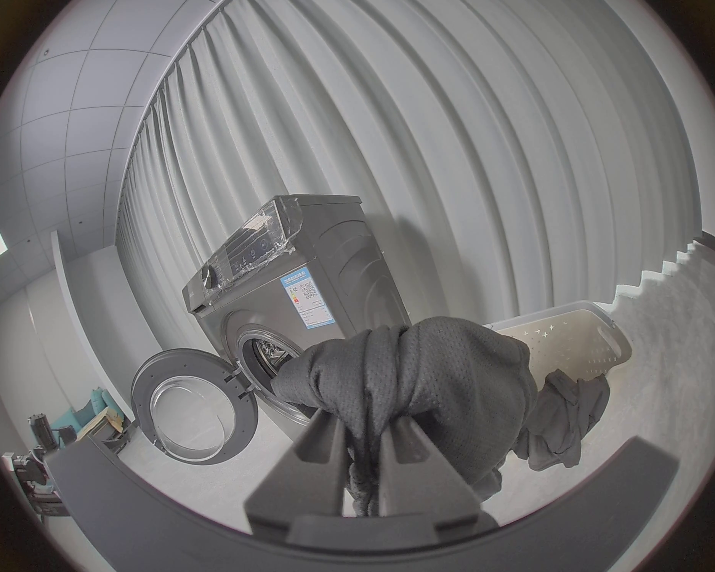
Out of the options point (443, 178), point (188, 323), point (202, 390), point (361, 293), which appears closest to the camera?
point (361, 293)

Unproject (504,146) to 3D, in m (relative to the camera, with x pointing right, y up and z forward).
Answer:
(0.525, 0.498, 0.510)

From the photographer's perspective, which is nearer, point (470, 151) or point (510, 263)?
point (470, 151)

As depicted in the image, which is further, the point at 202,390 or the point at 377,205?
the point at 377,205

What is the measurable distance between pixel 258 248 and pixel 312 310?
0.15 metres

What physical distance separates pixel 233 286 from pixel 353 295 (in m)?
0.28

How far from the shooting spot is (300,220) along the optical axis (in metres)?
0.32

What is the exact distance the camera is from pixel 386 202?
79.6cm

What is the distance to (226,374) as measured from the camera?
552 mm

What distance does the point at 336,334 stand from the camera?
1.165ft

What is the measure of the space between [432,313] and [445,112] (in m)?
0.83

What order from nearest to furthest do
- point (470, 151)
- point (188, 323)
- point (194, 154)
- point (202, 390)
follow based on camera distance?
point (202, 390) < point (470, 151) < point (194, 154) < point (188, 323)

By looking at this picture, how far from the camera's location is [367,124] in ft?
2.09

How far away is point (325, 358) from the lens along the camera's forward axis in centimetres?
8.4

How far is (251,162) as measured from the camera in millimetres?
828

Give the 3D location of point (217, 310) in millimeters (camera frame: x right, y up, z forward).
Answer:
(-398, -69, 488)

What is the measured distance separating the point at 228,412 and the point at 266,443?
50.0 cm

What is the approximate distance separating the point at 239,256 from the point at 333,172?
0.57 m

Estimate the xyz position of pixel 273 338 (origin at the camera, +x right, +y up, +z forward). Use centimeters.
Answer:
(-20.2, -12.6, 44.5)

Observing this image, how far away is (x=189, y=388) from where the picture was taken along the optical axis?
48.1cm

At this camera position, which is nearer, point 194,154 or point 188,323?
point 194,154

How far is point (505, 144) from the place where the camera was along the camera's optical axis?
1.645 ft

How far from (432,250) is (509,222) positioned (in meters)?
0.34
